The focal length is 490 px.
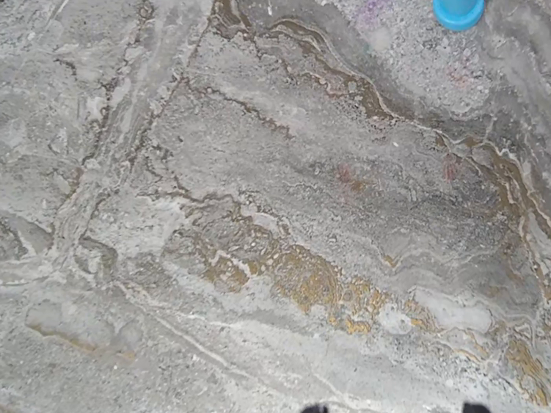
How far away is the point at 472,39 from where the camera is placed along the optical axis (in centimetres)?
23.7

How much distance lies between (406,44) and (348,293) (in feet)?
0.412

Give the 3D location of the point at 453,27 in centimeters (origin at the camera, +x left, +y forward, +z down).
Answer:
(-9.0, 23.4, -8.6)

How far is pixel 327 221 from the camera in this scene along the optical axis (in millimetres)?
260

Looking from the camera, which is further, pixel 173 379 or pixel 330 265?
pixel 173 379

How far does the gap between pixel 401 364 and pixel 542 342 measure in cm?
6.9

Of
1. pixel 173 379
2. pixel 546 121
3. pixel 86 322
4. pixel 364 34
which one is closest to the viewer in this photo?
pixel 546 121

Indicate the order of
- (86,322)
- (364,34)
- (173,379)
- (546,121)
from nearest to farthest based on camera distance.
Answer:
(546,121) < (364,34) < (173,379) < (86,322)

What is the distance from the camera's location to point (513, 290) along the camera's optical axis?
22.4 cm

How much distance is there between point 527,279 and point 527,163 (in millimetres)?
53

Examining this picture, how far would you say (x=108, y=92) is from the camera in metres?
0.311

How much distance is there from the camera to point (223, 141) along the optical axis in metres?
0.284

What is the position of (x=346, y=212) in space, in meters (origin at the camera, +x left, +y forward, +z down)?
(-0.038, 0.257, 0.002)

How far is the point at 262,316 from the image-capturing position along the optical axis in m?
0.270

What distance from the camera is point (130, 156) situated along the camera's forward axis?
11.95 inches

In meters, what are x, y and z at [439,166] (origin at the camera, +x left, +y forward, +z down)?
(-0.083, 0.240, -0.019)

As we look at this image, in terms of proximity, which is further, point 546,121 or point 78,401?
point 78,401

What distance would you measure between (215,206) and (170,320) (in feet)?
0.195

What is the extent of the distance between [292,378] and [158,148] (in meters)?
0.137

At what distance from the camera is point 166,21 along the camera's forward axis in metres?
0.302

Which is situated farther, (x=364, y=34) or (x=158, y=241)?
(x=158, y=241)

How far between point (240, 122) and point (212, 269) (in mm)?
74

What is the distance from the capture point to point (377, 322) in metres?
0.248
